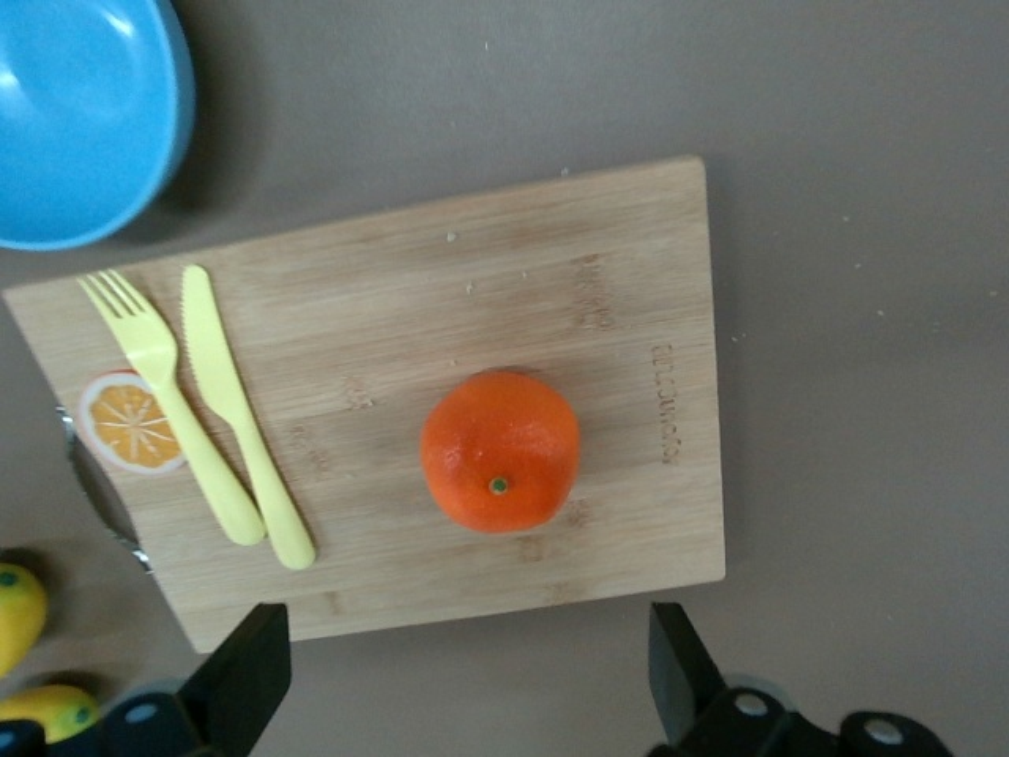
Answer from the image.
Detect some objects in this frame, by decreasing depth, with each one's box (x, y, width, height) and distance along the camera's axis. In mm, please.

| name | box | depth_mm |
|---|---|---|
| orange slice | [79, 371, 105, 104] | 307 |
| yellow plastic knife | [181, 265, 134, 304] | 295 |
| wooden cutting board | [5, 159, 719, 492] | 295 |
| yellow plastic fork | [77, 270, 188, 276] | 288 |
| orange tangerine | [419, 371, 161, 162] | 261 |
| blue bowl | [0, 0, 195, 251] | 252 |

